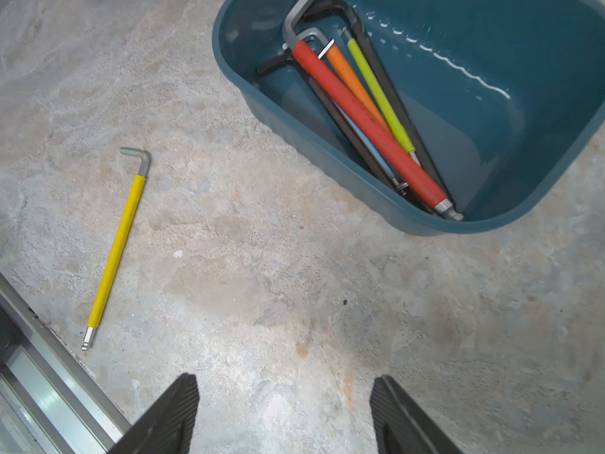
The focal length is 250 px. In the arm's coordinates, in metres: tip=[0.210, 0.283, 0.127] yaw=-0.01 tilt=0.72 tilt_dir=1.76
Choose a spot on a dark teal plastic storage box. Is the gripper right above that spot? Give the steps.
Dark teal plastic storage box: at (510, 74)
Going straight down, the gripper lands at: (310, 342)
Offset right in the image ≈ 0.159 m
Offset up in the image ≈ 0.190 m
Image right, in the arm's axes = (cos(yaw), sin(yaw)) = (cos(-0.01), sin(-0.01)) = (1.000, -0.010)
Image up, in the arm's axes = (-sin(yaw), cos(yaw)) = (0.010, 1.000)
Move = offset right × image right + offset up × image up = 0.159 × (1.000, -0.010) + 0.190 × (0.010, 1.000) = (0.161, 0.188) m
New position = tip + move = (0.210, 0.283) + (0.161, 0.188) = (0.371, 0.471) m
Distance to move = √(0.161² + 0.188²) = 0.248 m
Lined up (within 0.02 m)? 0.248 ≥ 0.02, so no
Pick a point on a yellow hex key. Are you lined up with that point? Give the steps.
Yellow hex key: at (139, 180)
Going straight down, the gripper lands at: (310, 342)
Offset right in the image ≈ -0.168 m
Offset up in the image ≈ 0.138 m
Image right, in the arm's axes = (cos(yaw), sin(yaw)) = (cos(-0.01), sin(-0.01)) = (1.000, -0.010)
Image up, in the arm's axes = (-sin(yaw), cos(yaw)) = (0.010, 1.000)
Move = offset right × image right + offset up × image up = -0.168 × (1.000, -0.010) + 0.138 × (0.010, 1.000) = (-0.167, 0.140) m
New position = tip + move = (0.210, 0.283) + (-0.167, 0.140) = (0.043, 0.423) m
Distance to move = √((-0.167)² + 0.140²) = 0.218 m
Lined up (within 0.02 m)? 0.218 ≥ 0.02, so no
